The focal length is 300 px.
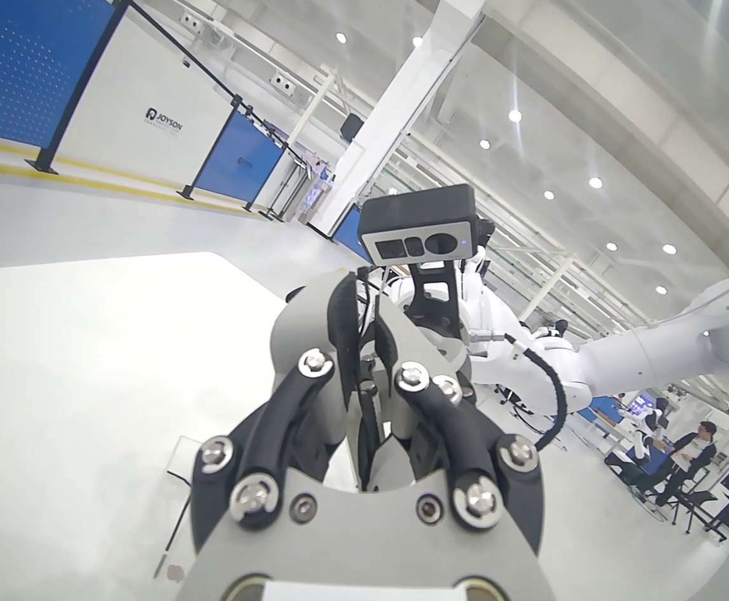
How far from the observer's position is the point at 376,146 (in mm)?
4329

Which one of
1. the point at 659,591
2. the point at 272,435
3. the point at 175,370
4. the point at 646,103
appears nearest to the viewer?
the point at 272,435

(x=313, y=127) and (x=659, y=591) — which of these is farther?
(x=313, y=127)

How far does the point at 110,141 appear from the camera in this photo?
2.02 metres

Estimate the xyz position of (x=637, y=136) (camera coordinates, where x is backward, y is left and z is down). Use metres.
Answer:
(-3.592, -3.506, -2.120)

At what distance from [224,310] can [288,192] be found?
14.861 ft

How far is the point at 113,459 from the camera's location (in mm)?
241

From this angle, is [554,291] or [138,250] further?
[554,291]

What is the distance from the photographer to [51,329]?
30.1 centimetres

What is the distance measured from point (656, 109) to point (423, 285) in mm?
5288

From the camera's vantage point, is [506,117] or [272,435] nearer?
[272,435]

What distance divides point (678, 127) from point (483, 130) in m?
2.66

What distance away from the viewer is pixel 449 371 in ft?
0.30

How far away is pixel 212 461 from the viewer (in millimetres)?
68

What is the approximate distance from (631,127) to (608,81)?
0.65 meters

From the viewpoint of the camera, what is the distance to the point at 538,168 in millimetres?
5164

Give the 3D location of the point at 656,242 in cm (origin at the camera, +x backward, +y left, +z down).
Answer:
(-473.4, -485.5, -96.0)

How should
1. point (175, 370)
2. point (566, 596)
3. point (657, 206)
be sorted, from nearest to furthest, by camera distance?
point (175, 370), point (566, 596), point (657, 206)

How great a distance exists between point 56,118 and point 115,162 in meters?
0.58

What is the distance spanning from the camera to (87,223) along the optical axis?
1602 millimetres

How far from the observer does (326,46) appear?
4.61m

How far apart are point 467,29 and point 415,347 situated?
5385 millimetres

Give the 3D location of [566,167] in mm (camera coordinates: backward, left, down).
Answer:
(-4886, -3382, -2225)
